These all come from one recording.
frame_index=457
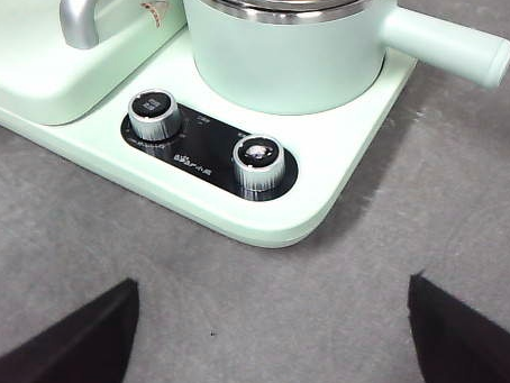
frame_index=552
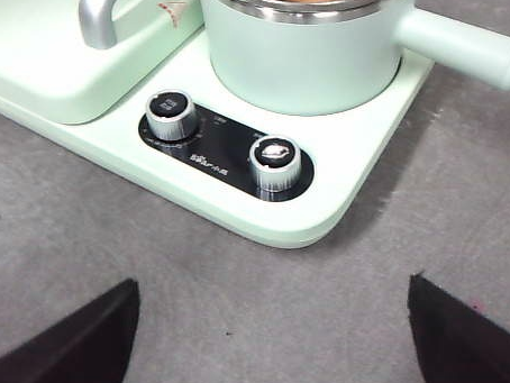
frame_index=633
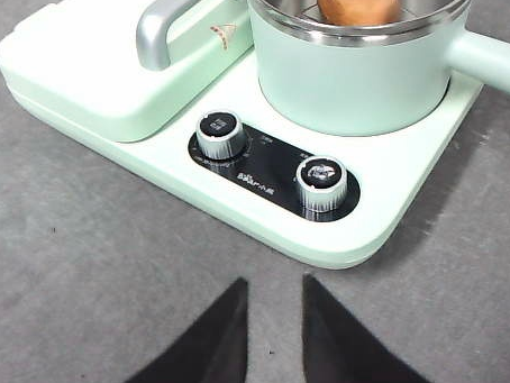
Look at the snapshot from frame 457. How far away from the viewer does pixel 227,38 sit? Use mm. Measured from the camera, pixel 227,38 is 327 mm away.
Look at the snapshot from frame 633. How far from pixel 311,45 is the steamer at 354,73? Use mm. The distance of the steamer at 354,73 from pixel 311,45 is about 33 mm.
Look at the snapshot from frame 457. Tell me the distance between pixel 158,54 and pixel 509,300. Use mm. The straight-line distance between pixel 158,54 and pixel 509,300 is 316 mm.
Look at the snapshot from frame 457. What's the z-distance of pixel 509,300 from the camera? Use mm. The photo places pixel 509,300 at a depth of 335 mm.
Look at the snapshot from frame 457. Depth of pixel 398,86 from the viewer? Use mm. Pixel 398,86 has a depth from the camera of 384 mm.
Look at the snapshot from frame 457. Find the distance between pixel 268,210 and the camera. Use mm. Relative to the camera, pixel 268,210 sits at a depth of 318 mm.
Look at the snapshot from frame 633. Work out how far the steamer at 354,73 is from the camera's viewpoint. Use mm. The distance between the camera and the steamer at 354,73 comes out to 322 mm.
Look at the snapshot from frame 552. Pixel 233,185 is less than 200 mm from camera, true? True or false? false
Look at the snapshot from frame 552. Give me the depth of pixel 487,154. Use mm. Relative to the camera, pixel 487,154 sits at a depth of 406 mm.
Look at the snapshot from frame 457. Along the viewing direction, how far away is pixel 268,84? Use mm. The depth of pixel 268,84 is 345 mm.
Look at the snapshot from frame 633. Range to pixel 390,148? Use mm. Measured from the camera, pixel 390,148 is 357 mm away.
